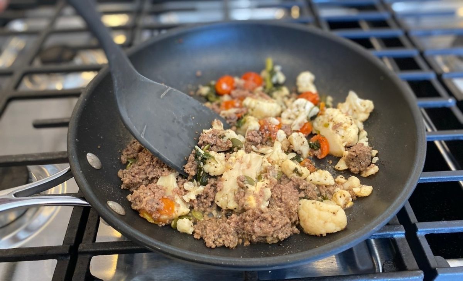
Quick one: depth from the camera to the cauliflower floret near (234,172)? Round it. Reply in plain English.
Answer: The z-distance from the camera to the cauliflower floret near (234,172) is 36 centimetres.
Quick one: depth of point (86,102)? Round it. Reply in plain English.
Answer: The z-distance from the camera to point (86,102) is 38 centimetres.
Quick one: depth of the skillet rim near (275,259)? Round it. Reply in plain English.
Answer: The z-distance from the camera to the skillet rim near (275,259) is 29 centimetres.
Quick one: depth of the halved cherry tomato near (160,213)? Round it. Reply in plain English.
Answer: The z-distance from the camera to the halved cherry tomato near (160,213) is 34 centimetres.
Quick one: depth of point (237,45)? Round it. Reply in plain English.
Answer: The z-distance from the camera to point (237,45) is 49 centimetres.
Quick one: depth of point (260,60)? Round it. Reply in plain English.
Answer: The z-distance from the camera to point (260,60) is 49 centimetres.
